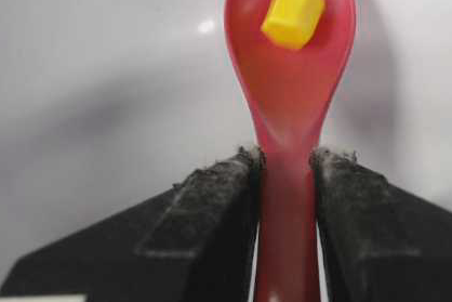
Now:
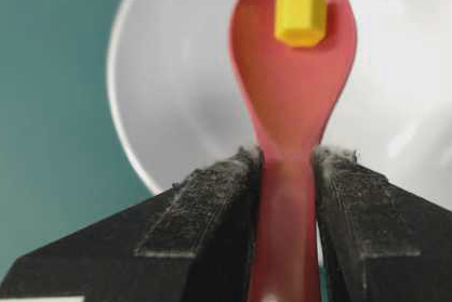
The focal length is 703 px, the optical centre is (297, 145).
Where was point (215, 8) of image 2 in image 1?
[109, 18]
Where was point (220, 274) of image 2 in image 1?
on the gripper
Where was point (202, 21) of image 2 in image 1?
[93, 39]
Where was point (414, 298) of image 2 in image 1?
on the gripper
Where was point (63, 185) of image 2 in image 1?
out of view
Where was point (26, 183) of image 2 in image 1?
out of view
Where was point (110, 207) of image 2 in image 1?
hidden
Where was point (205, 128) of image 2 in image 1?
[114, 187]
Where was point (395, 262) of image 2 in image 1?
on the gripper
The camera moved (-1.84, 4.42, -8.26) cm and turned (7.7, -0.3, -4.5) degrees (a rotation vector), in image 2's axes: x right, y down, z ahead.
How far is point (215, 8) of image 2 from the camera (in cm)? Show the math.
Match in image 1: (109, 18)
Lens distortion: small
With the camera's turn undone = (109, 18) rotated by (-7.7, 0.3, 4.5) degrees = (123, 100)
Disparity in x = 123 − 215 = -92 px
Pixels from centre = 123 − 297 = -174 px
Depth = (focal length × move right − pixels from centre × move ahead) ÷ disparity = (703 × (-1.84) − (-174) × (-8.26)) ÷ (-92) = (-1293.52 − 1437.24) ÷ (-92) = -2730.76 ÷ (-92) = 29.7 cm
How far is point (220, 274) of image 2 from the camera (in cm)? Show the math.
Match in image 1: it moves with the camera, so can't triangulate
Depth by eye ≈ 10.7 cm
